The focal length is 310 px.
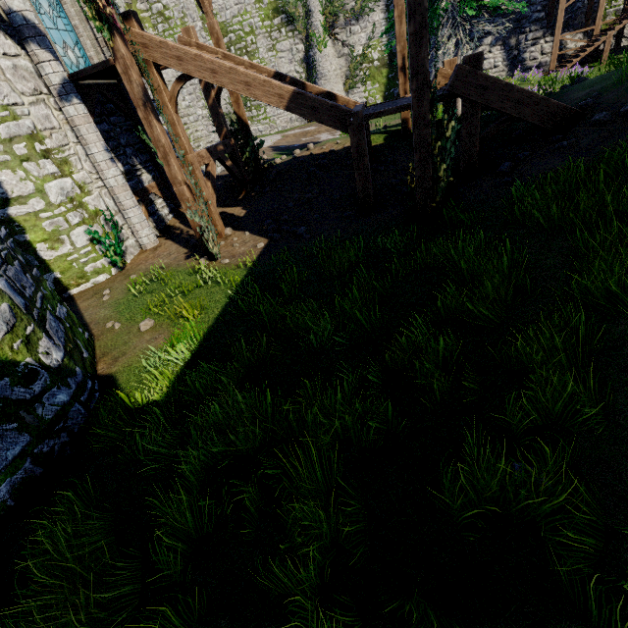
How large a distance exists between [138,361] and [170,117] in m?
6.96

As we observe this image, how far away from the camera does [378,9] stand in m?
25.8

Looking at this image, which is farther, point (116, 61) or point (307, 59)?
point (307, 59)

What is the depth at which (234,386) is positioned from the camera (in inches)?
169

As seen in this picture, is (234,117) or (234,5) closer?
(234,5)

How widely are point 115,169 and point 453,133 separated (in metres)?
9.80

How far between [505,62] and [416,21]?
87.0 feet

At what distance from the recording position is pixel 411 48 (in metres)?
5.91

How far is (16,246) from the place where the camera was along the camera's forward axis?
221 inches

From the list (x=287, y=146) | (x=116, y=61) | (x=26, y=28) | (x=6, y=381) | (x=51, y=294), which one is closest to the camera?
(x=6, y=381)

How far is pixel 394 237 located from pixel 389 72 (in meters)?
29.4

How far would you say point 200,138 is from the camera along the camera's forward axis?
19.3m

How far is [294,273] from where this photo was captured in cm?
664

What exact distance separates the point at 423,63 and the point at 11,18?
1003cm

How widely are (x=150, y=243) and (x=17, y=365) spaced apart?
8056mm

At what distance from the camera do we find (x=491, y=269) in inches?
185

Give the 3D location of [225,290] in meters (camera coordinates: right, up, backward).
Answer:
(-2.09, 0.54, -7.38)

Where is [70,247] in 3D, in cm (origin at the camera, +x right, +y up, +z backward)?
(-715, 194, -920)

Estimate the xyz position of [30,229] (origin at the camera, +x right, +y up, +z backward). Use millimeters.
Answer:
(-7734, 2319, -8578)

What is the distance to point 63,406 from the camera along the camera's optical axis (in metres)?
4.53

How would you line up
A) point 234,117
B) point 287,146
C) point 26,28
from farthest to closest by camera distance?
point 234,117 > point 287,146 > point 26,28

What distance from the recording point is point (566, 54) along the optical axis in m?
22.9

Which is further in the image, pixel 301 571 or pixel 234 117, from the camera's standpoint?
pixel 234 117
